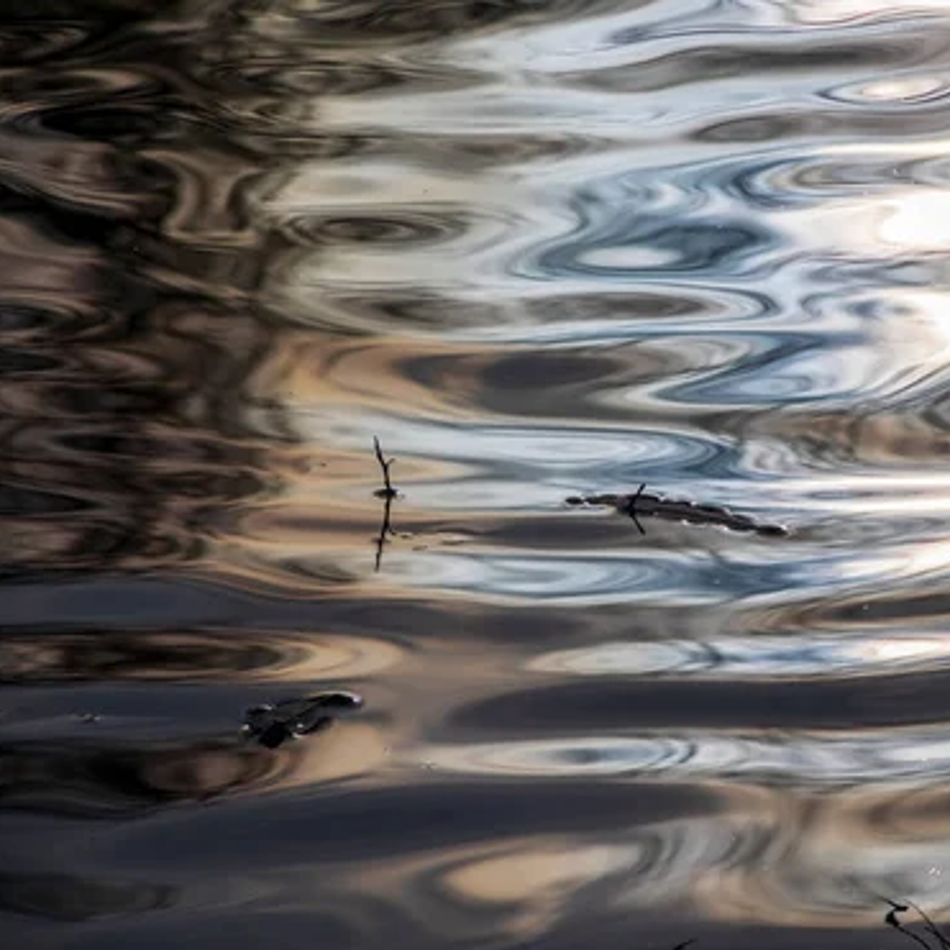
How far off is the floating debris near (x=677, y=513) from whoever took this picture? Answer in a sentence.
The floating debris near (x=677, y=513) has a depth from the camera of 2.2 meters.
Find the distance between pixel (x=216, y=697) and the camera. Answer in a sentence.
Pixel (x=216, y=697) is at a depth of 2.0 meters.
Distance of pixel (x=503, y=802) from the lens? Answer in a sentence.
Along the camera's viewing axis, pixel (x=503, y=802) is 1.9 meters out.
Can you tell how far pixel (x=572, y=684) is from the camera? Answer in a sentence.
From the viewpoint of this photo, pixel (x=572, y=684) is 2.0 meters away.
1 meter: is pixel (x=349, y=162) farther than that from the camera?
Yes.
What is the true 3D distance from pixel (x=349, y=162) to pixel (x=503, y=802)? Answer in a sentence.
The distance of pixel (x=349, y=162) from pixel (x=503, y=802) is about 0.9 meters.
